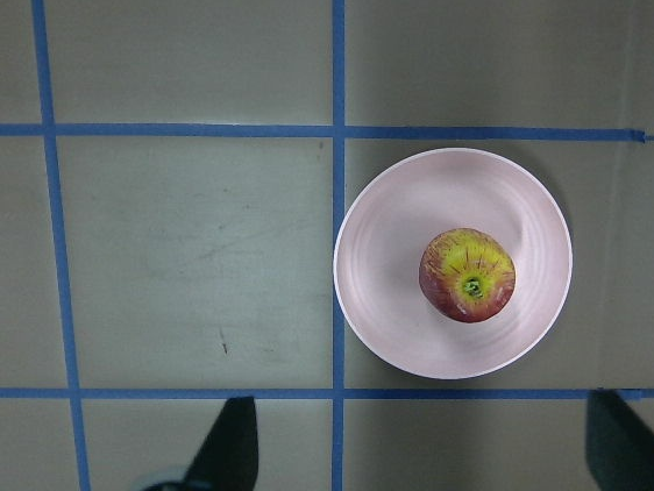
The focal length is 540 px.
To grasp the apple, the gripper must open about 7.3 centimeters.
